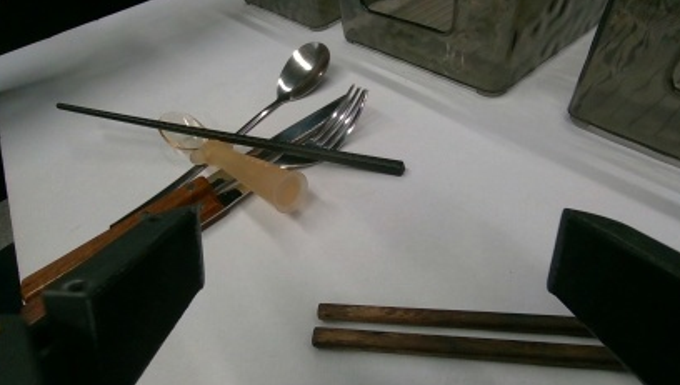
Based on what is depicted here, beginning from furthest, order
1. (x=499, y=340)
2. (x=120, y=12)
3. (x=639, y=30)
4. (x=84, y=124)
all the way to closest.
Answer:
(x=120, y=12)
(x=84, y=124)
(x=639, y=30)
(x=499, y=340)

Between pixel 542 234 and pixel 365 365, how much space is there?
0.091 m

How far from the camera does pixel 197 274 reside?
85 millimetres

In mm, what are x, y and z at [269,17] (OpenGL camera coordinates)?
(-73, 180, -370)

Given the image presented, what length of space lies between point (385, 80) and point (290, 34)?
0.132 metres

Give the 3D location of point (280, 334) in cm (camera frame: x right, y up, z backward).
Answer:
(-2.3, -5.6, -14.2)

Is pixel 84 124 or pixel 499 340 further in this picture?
pixel 84 124

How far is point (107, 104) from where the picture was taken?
30.5 centimetres

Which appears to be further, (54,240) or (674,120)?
(54,240)

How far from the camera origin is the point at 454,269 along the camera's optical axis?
0.149m

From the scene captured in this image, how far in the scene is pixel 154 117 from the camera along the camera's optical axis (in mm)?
275

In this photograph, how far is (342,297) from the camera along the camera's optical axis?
0.149m

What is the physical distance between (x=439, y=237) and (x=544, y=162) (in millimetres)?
70

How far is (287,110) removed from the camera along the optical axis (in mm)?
248

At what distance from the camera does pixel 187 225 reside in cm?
8.1

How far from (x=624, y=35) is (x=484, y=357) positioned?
146 millimetres

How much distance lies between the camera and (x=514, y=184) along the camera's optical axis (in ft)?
0.569

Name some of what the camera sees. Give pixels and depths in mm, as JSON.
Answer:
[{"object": "fork", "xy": [344, 110], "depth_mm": 229}, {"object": "pale plastic spoon", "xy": [250, 179], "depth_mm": 176}]
